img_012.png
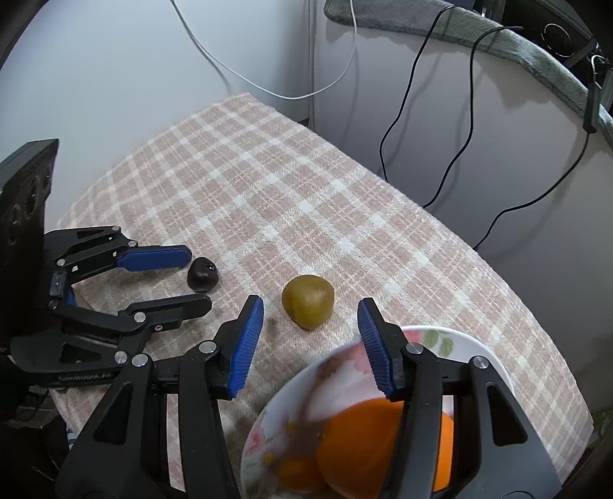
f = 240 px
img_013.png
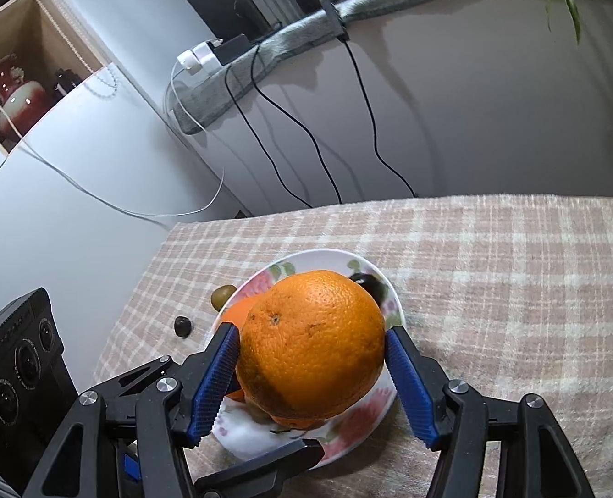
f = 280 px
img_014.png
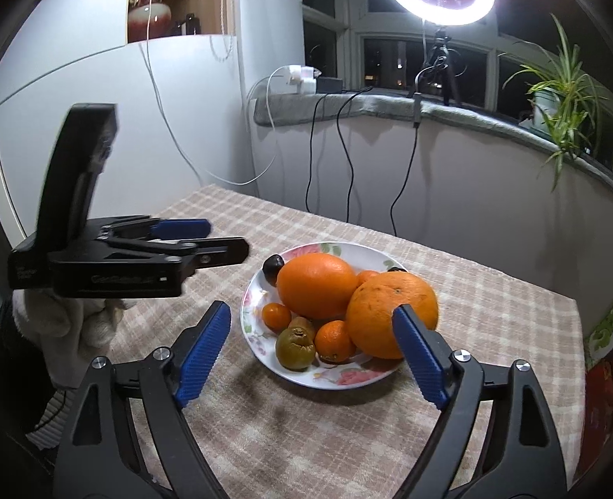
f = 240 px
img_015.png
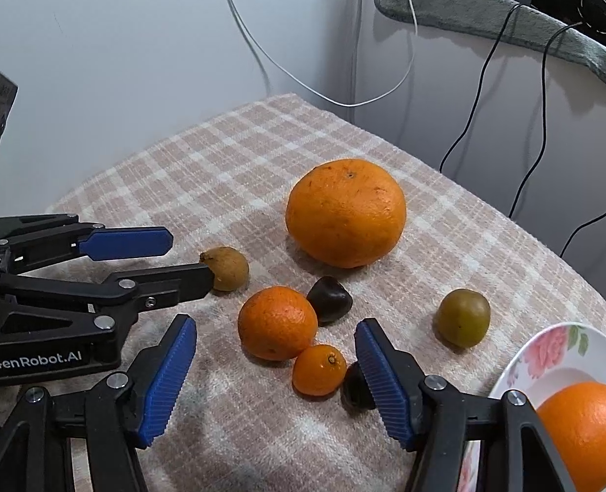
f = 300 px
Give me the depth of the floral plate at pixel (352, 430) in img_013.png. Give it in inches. 5.4 inches
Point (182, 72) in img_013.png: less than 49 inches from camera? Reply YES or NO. YES
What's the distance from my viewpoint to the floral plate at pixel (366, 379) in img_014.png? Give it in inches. 6.3 inches
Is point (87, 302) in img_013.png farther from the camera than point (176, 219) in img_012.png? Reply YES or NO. YES
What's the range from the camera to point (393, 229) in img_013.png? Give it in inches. 10.1 inches
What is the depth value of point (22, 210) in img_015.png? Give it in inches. 8.2 inches
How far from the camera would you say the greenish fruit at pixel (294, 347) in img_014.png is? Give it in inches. 6.8 inches
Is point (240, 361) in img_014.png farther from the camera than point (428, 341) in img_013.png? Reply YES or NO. YES
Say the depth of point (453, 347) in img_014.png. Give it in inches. 7.7 inches
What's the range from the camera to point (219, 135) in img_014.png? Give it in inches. 21.2 inches
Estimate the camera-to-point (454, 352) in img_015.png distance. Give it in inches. 6.0 inches
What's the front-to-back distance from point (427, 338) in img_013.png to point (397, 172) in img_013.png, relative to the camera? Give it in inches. 11.0 inches
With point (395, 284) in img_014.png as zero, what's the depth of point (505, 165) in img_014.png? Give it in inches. 5.6 inches
